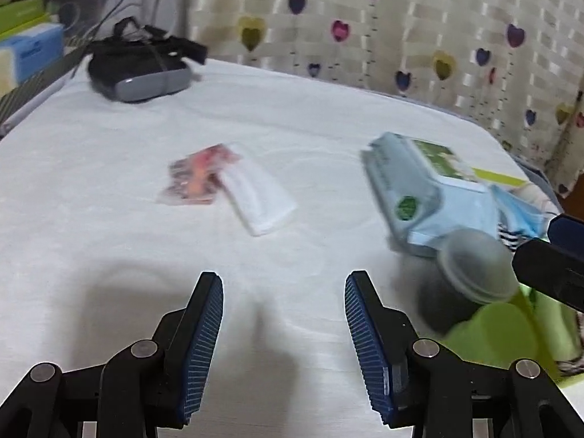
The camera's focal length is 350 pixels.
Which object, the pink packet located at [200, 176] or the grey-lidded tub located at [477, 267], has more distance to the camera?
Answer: the pink packet
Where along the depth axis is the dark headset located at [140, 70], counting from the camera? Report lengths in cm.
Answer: 40.6 centimeters
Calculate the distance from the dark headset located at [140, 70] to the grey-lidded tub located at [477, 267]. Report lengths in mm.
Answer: 425 millimeters
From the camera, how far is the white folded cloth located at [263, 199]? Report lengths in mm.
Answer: 294 millimeters
